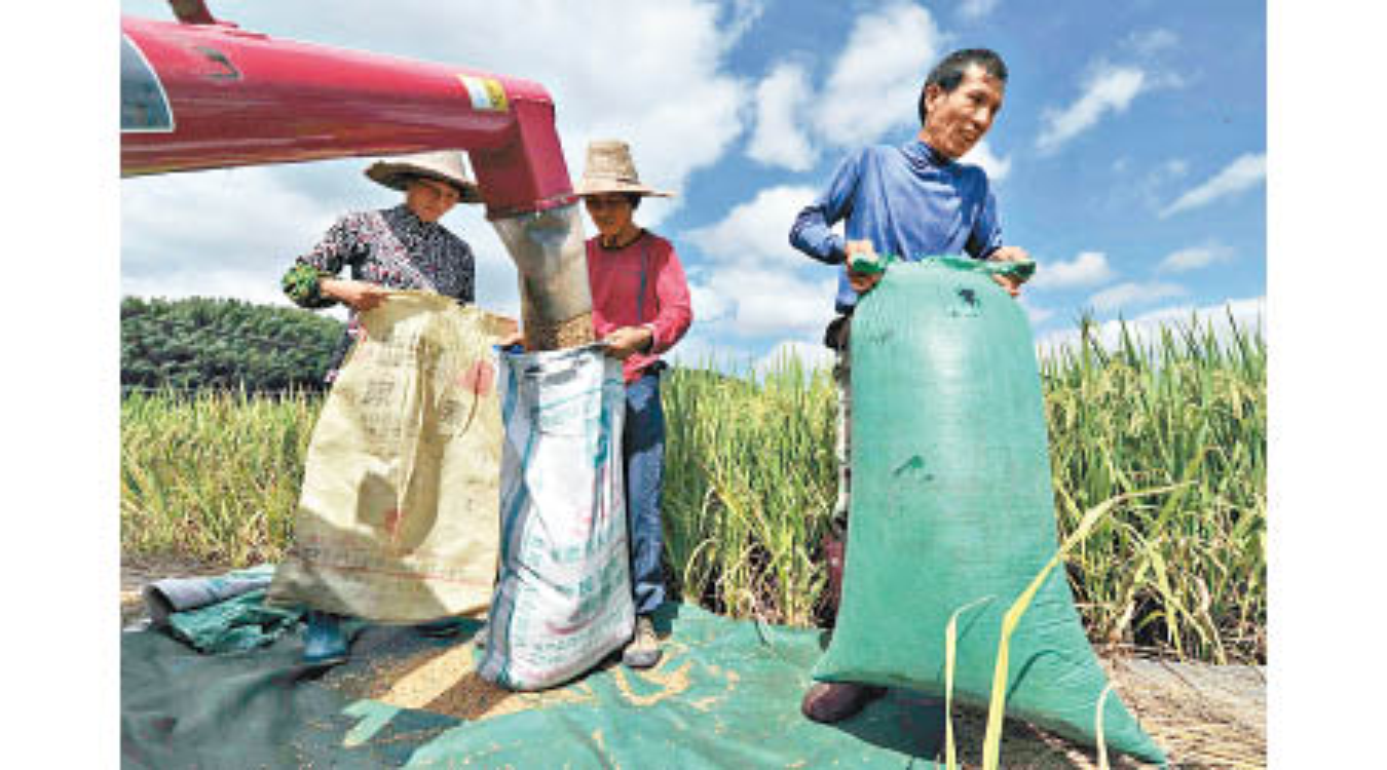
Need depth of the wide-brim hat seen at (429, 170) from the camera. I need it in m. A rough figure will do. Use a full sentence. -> Relative to the camera, the wide-brim hat seen at (429, 170) sits at a depth of 2.4 m.
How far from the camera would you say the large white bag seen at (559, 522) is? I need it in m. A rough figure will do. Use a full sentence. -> Along the camera's viewing axis, the large white bag seen at (559, 522) is 2.0 m out.
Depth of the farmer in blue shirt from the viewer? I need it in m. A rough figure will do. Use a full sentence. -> The distance from the camera to the farmer in blue shirt is 2.0 m.
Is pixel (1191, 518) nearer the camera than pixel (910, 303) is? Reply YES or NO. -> NO
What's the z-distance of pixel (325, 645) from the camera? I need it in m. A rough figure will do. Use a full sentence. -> Relative to the camera, pixel (325, 645) sits at a depth of 2.2 m.
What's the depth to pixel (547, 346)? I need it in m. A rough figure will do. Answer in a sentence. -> The distance from the camera to pixel (547, 346) comes out to 2.1 m.
